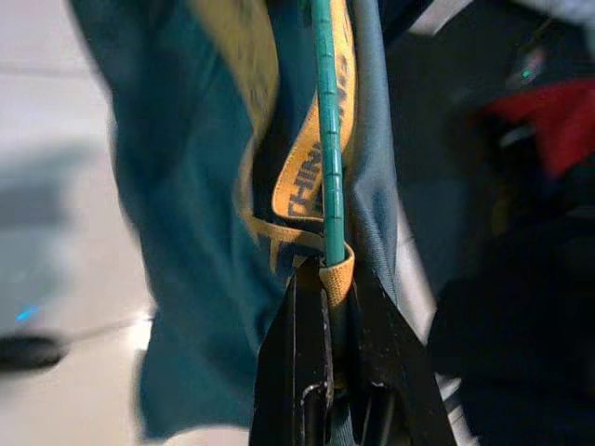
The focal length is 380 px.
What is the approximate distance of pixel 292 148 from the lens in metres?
0.12

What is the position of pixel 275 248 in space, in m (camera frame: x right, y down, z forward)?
(-0.006, 0.011, 0.118)

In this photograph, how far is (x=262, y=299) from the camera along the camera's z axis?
12.0 centimetres

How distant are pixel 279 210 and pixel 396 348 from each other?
2.20 inches

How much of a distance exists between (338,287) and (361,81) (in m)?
0.07

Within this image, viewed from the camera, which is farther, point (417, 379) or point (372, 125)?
point (372, 125)

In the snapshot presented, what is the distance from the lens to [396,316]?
7.6 cm

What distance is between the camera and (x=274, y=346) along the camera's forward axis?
0.07 metres

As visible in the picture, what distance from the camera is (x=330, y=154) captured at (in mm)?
86

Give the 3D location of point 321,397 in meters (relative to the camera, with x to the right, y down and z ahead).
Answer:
(0.004, 0.030, 0.061)

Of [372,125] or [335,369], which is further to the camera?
[372,125]

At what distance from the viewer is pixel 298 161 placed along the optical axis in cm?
11.1

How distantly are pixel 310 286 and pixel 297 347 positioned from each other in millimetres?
15

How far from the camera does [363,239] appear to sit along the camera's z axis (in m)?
0.10

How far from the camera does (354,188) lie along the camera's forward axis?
112mm

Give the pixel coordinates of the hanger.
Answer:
(327, 158)

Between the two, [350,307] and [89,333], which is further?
[89,333]

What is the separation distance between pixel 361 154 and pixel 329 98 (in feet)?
0.12
